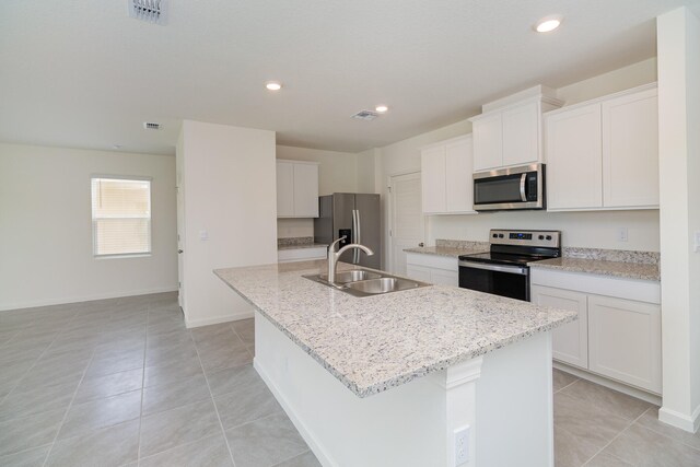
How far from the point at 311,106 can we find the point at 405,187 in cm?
222

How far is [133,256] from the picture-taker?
5.80 meters

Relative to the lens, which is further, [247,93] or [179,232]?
[179,232]

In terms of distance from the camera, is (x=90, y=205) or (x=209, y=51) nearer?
(x=209, y=51)

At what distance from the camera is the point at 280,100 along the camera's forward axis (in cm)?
331

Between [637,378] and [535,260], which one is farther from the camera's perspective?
[535,260]

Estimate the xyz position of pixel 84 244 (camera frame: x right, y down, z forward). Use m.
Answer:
(-4.27, 0.18, 5.43)

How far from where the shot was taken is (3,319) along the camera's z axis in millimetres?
4445

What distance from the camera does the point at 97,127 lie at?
4.13 m

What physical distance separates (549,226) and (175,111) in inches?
157

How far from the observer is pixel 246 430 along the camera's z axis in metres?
2.12

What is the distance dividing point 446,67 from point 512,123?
0.94m

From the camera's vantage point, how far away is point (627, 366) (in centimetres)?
232

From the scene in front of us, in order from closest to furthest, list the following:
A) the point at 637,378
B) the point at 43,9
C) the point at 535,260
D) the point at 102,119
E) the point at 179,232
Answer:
1. the point at 43,9
2. the point at 637,378
3. the point at 535,260
4. the point at 102,119
5. the point at 179,232

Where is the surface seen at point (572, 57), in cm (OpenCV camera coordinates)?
(168, -133, 254)

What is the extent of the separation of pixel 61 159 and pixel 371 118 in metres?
4.88

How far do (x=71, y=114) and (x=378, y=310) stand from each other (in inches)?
161

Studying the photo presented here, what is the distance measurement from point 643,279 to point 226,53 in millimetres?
3188

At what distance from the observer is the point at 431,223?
4723 mm

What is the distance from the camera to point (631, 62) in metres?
2.68

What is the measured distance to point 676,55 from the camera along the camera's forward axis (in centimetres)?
199

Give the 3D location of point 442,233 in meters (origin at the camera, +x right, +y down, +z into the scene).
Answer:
(1.25, 0.00, 4.56)

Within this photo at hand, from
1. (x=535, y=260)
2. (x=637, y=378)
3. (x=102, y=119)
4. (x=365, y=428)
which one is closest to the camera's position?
(x=365, y=428)
